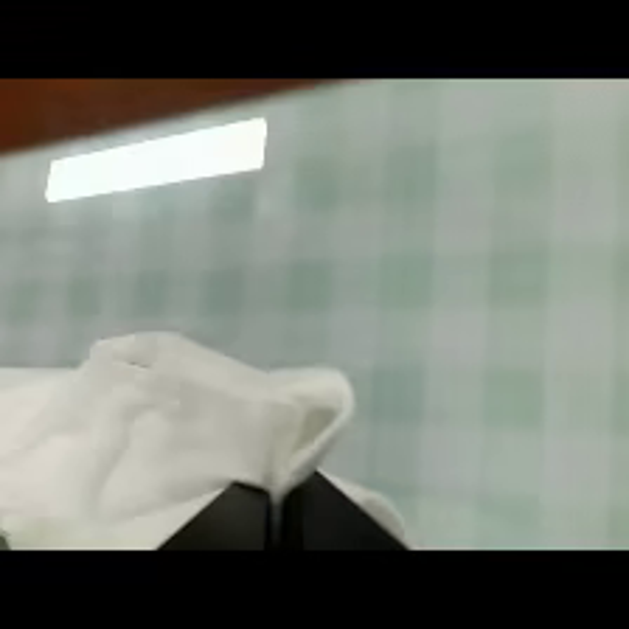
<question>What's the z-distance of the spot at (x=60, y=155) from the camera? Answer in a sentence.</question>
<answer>The camera depth at the spot at (x=60, y=155) is 67.9 centimeters.</answer>
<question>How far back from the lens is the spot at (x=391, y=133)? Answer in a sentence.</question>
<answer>The spot at (x=391, y=133) has a depth from the camera of 50.4 centimeters.</answer>
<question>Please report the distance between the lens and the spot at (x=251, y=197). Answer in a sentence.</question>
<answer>Along the camera's viewing axis, the spot at (x=251, y=197) is 54.9 centimeters out.</answer>
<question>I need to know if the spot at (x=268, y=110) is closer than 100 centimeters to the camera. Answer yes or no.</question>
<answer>Yes</answer>
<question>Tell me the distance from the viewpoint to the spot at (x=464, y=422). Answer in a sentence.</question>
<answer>The spot at (x=464, y=422) lies at roughly 43.8 centimeters from the camera.</answer>
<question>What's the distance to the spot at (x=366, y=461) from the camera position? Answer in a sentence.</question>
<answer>The camera is separated from the spot at (x=366, y=461) by 46.3 centimeters.</answer>
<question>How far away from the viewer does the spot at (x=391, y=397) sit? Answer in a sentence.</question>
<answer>In camera coordinates, the spot at (x=391, y=397) has a depth of 46.2 centimeters.</answer>
